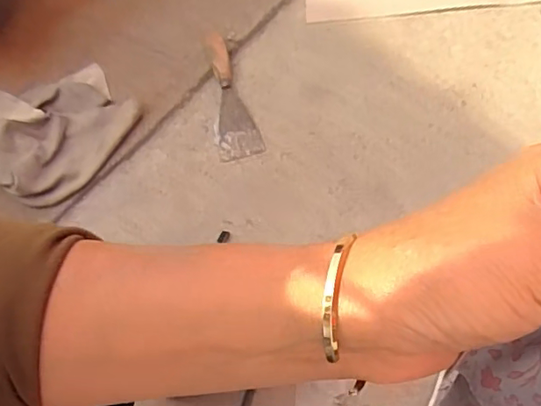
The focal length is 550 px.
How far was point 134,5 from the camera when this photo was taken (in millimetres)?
1008

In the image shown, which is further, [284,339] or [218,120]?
[218,120]

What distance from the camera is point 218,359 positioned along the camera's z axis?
20.4 cm

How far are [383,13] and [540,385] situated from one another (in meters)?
0.850

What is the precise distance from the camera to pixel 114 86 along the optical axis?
3.044 ft

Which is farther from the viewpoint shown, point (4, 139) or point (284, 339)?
point (4, 139)

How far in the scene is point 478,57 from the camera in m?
0.905

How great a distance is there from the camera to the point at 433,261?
0.540ft

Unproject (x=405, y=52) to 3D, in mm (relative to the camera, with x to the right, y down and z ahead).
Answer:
(217, -232, 910)

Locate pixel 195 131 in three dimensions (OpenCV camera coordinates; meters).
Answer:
(-0.115, -0.106, 0.894)

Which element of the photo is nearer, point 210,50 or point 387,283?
point 387,283

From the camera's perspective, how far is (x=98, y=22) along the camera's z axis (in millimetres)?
955

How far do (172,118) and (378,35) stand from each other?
35.7 centimetres

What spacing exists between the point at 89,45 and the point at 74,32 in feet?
0.106

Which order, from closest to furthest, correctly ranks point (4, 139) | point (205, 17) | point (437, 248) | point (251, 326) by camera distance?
point (437, 248) < point (251, 326) < point (4, 139) < point (205, 17)

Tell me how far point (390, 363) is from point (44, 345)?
137mm

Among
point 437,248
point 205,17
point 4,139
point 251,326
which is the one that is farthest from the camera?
point 205,17

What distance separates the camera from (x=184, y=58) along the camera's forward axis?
939 millimetres

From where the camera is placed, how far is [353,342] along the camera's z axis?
0.175m

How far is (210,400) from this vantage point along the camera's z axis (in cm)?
74.3

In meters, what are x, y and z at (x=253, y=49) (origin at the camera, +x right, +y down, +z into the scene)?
(-0.024, -0.239, 0.935)

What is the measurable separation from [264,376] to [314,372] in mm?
21
